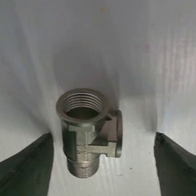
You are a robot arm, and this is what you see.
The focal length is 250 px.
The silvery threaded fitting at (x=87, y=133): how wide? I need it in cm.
3.1 cm.

